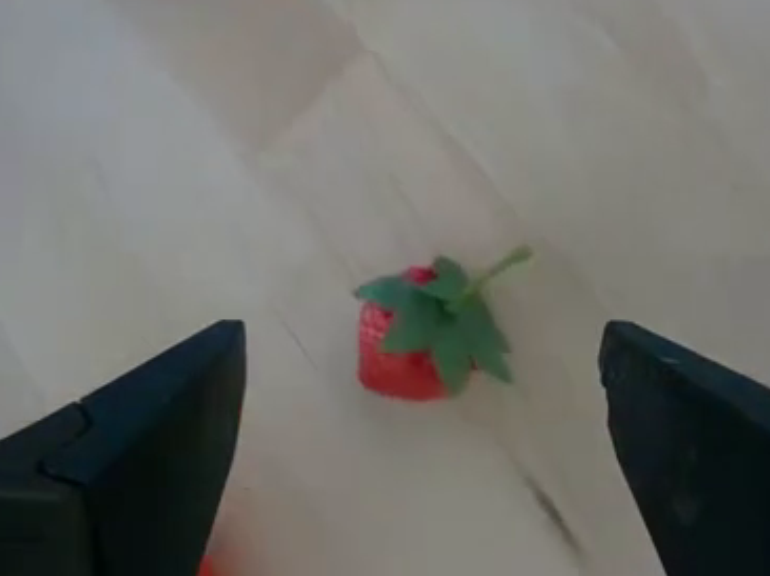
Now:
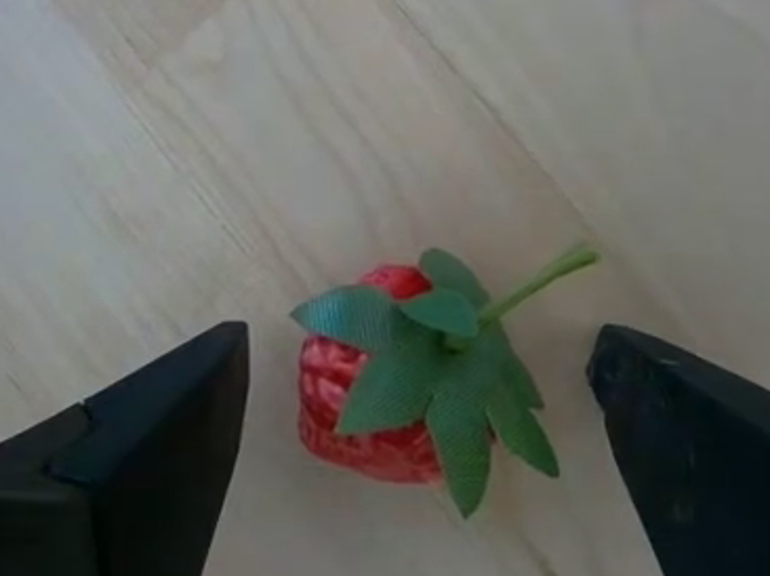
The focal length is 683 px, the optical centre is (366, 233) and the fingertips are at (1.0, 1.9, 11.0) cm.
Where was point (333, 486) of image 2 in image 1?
[373, 409]
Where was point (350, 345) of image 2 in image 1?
[387, 311]
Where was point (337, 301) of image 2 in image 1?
[380, 286]
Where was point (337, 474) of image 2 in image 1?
[378, 399]
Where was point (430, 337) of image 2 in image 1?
[436, 304]
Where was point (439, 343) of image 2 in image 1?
[442, 308]
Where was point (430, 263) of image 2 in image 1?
[438, 264]
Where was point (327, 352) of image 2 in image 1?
[375, 314]
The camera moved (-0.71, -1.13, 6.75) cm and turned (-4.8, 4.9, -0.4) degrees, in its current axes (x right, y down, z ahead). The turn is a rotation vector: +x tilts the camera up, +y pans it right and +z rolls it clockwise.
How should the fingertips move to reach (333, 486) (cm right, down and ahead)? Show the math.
Same point in image 1: (373, 409)
Lens distortion: small
With the camera's turn undone = (373, 409) rotated by (4.8, -4.9, 0.4) degrees = (314, 349)
Disparity in y = 349 - 486 = -137 px
Pixels from centre = 349 - 233 = 116 px
Depth = (focal length * move down - pixels from centre * move ahead) / disparity = (683 * (-1.13) - 116 * 6.75) / (-137) = (-771.79 - 783) / (-137) = -1554.79 / (-137) = 11.3 cm
Right of the camera = (x - centre x) * depth / focal length = (333 - 366) * 11.3 / 683 = -0.5 cm
Down from the camera = (y - centre y) * depth / focal length = (486 - 233) * 11.3 / 683 = 4.2 cm
From the fingertips = (right, down, depth) - fingertips = (-0.5, 4.2, 11.3) - (1.0, 1.9, 11.0) = (-1.5, 2.3, 0.3) cm
Is that point where the fingertips would close? no
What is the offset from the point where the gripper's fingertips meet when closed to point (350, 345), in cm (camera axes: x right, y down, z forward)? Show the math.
Same point in image 1: (387, 311)
Lens distortion: small
With the camera's turn undone = (387, 311) rotated by (4.8, -4.9, 0.4) degrees = (328, 253)
Disparity in y = 253 - 345 = -92 px
Pixels from centre = 253 - 233 = 20 px
Depth = (focal length * move down - pixels from centre * move ahead) / disparity = (683 * (-1.13) - 20 * 6.75) / (-92) = (-771.79 - 135) / (-92) = -906.79 / (-92) = 9.9 cm
Right of the camera = (x - centre x) * depth / focal length = (350 - 366) * 9.9 / 683 = -0.2 cm
Down from the camera = (y - centre y) * depth / focal length = (345 - 233) * 9.9 / 683 = 1.6 cm
From the fingertips = (right, down, depth) - fingertips = (-0.2, 1.6, 9.9) - (1.0, 1.9, 11.0) = (-1.2, -0.3, -1.1) cm
Is that point where the fingertips would close? yes
